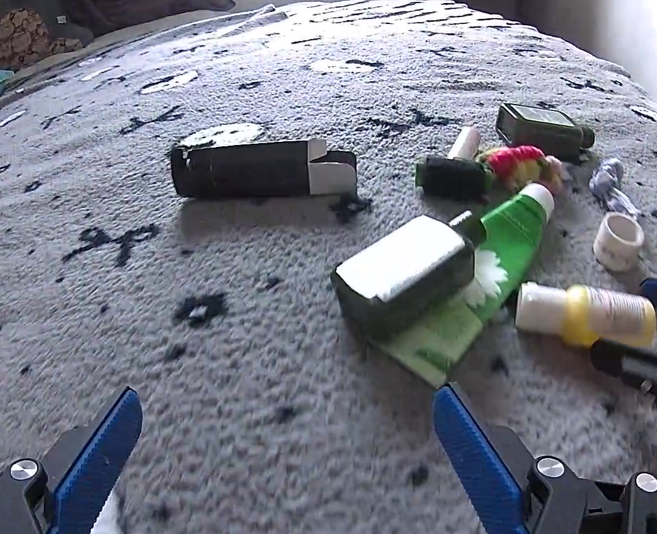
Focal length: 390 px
hey which is further back, the point at (346, 403) or the point at (223, 127) Answer: point at (223, 127)
hey which is further back, the point at (432, 523) or the point at (459, 347) Answer: point at (459, 347)
hey which is further back, the point at (351, 323) or the point at (165, 503) Answer: point at (351, 323)
Range to the point at (111, 528)? Answer in centimeters. No need to be exact. Answer: 11
